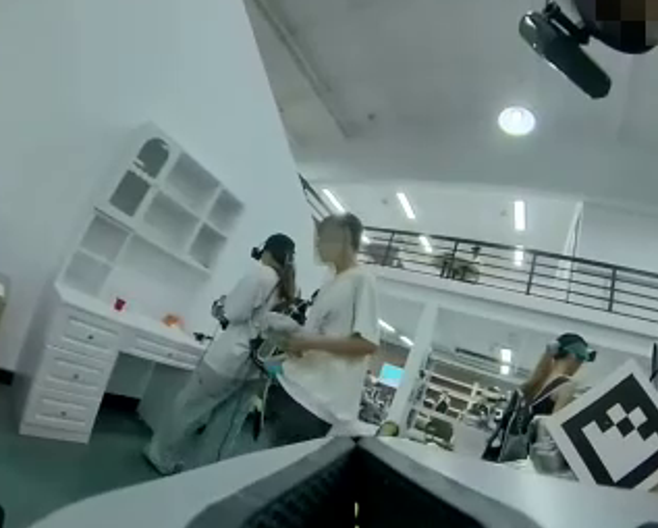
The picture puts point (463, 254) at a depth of 5.5 metres.
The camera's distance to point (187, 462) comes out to 1.6 metres.
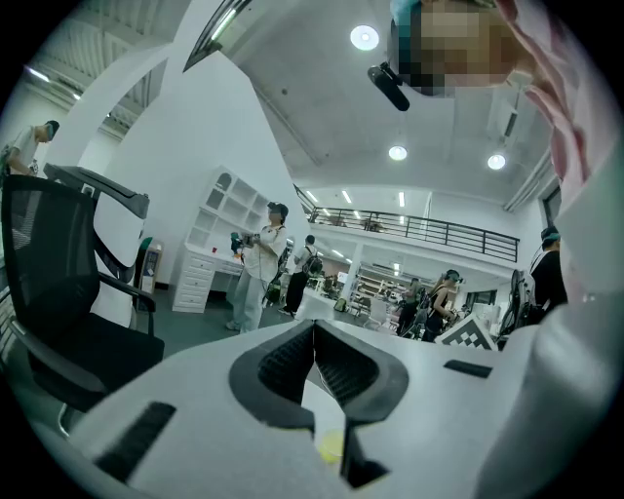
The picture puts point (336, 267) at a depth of 6.4 metres.
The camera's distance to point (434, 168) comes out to 3.9 metres.
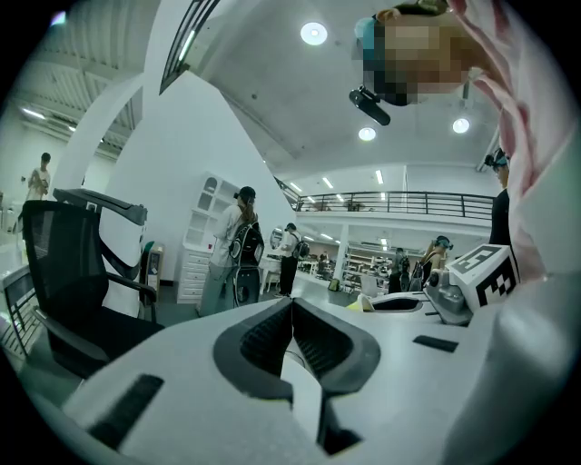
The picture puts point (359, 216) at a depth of 4.1 metres.
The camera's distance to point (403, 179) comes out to 4.9 metres.
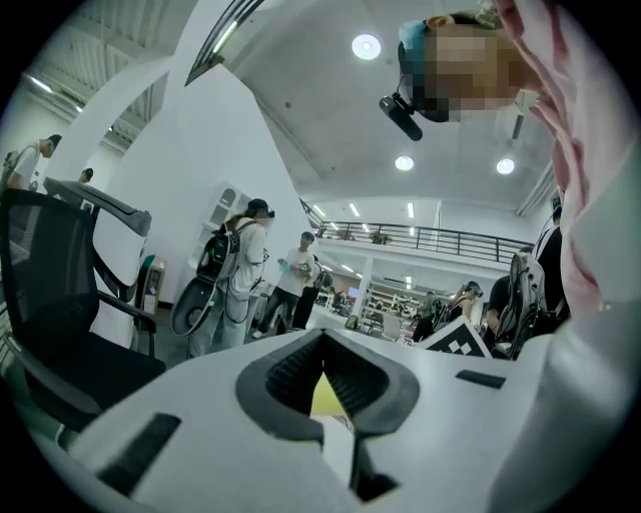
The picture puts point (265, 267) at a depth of 2.6 metres.
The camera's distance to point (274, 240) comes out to 2.7 metres.
